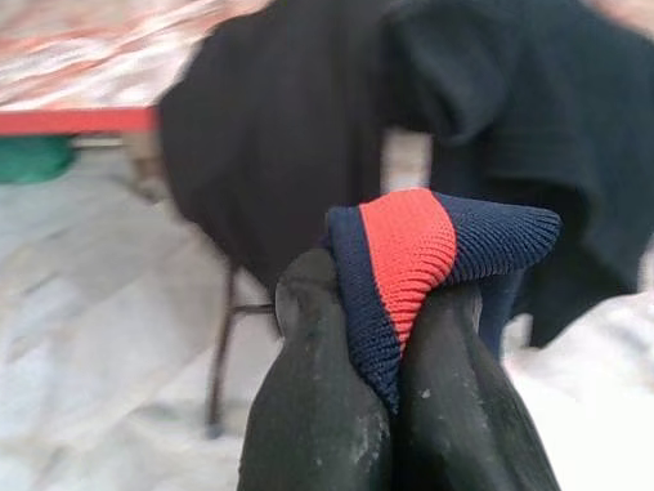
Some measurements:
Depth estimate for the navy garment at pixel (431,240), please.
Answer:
Approximately 7.7 centimeters.
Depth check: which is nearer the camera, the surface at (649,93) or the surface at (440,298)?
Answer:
The surface at (440,298).
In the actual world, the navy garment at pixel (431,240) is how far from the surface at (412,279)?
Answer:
Approximately 0.8 centimeters.
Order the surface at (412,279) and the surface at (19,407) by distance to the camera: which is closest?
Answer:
The surface at (412,279).
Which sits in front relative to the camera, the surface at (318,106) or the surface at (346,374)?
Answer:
The surface at (346,374).
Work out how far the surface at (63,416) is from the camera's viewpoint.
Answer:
Approximately 95.5 centimeters.
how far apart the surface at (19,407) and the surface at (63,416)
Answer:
Approximately 10.0 centimeters.
